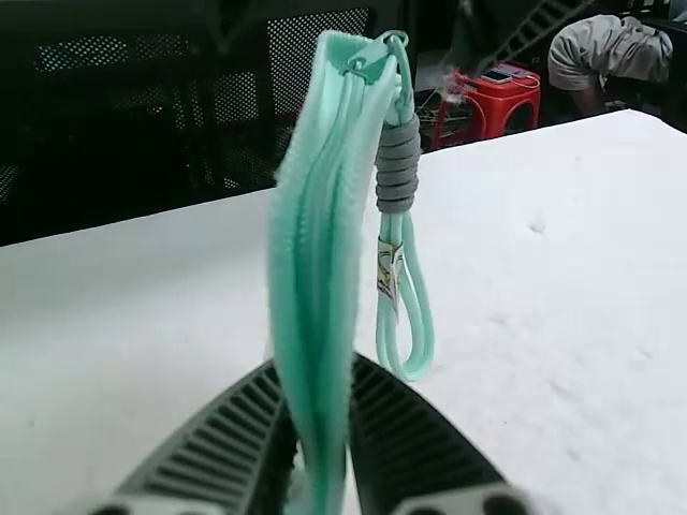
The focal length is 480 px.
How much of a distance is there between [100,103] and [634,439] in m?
0.50

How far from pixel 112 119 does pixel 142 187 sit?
85 mm

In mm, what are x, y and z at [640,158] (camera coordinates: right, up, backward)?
(304, 104, -501)

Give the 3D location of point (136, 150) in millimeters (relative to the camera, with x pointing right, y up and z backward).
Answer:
(-218, 113, -508)

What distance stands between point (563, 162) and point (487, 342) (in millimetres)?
265

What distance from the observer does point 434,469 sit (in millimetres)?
83

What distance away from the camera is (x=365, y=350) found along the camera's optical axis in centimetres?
32.1

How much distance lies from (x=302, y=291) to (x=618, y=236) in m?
0.39

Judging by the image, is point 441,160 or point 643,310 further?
point 441,160

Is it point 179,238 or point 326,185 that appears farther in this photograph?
point 179,238

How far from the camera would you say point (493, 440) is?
27.0 centimetres

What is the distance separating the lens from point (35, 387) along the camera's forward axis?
30.0 centimetres

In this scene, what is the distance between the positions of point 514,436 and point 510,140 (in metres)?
0.36

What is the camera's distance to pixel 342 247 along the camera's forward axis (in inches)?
4.09

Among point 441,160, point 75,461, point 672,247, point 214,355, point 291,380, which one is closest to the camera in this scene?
point 291,380

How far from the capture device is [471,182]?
0.47 metres

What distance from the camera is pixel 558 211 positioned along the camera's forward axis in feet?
1.42

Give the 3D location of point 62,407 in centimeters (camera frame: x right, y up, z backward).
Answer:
(-16.8, -8.8, -29.0)

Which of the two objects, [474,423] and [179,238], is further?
[179,238]

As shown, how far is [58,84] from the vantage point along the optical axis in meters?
0.43

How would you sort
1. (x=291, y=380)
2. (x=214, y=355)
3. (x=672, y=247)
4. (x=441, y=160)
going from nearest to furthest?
(x=291, y=380) → (x=214, y=355) → (x=672, y=247) → (x=441, y=160)

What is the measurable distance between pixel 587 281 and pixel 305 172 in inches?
12.60

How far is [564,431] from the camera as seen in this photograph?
27.3 cm
